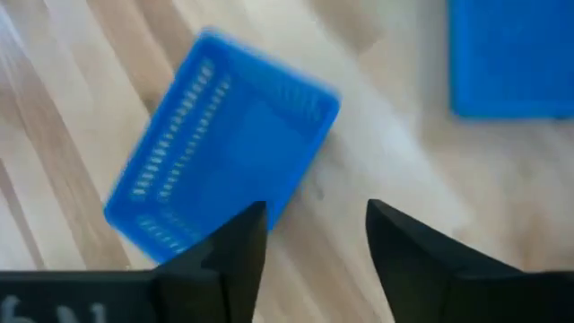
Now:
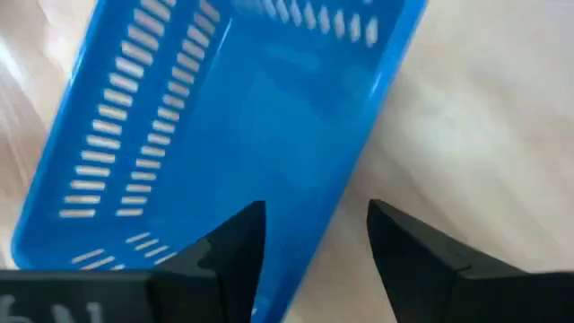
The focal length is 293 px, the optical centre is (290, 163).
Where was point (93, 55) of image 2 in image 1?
moved
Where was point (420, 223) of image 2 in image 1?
on the gripper
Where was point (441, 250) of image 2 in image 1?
on the gripper
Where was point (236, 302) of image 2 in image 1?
on the gripper
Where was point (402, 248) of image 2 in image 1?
on the gripper
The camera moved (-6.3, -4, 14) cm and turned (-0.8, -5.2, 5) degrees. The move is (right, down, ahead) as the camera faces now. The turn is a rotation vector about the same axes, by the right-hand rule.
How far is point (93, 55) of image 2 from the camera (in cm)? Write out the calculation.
In image 1: it moved, so can't triangulate
Depth: about 11.3 cm
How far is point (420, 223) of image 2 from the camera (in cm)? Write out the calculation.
In image 1: it moves with the camera, so can't triangulate
Depth: about 8.4 cm
